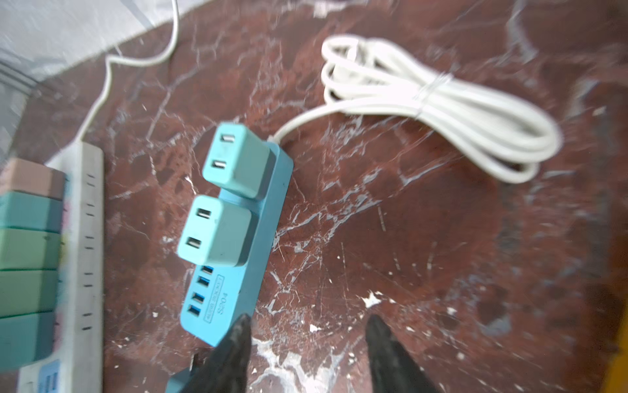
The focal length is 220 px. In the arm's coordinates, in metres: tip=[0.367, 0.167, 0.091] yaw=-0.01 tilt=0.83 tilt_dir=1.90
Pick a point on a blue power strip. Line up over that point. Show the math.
Blue power strip: at (260, 246)
Spot straight below the gripper: (345, 301)
Offset right in the picture ≈ -0.067 m
Offset up in the picture ≈ 0.038 m
Picture right, in the arm's axes = (cos(yaw), sin(yaw)) = (cos(-0.01), sin(-0.01)) = (1.000, -0.010)
Picture up, in the arm's axes = (-sin(yaw), cos(yaw)) = (0.010, 1.000)
Move = offset right * picture right + offset up * picture up = -0.067 * (1.000, -0.010) + 0.038 * (0.010, 1.000) = (-0.067, 0.039) m
New position = tip + move = (0.367, 0.167) + (-0.067, 0.039) = (0.300, 0.206) m
Distance to move = sqrt((-0.067)^2 + 0.039^2) = 0.078 m
Lined up before moving (within 0.02 m)? 0.078 >= 0.02, so no
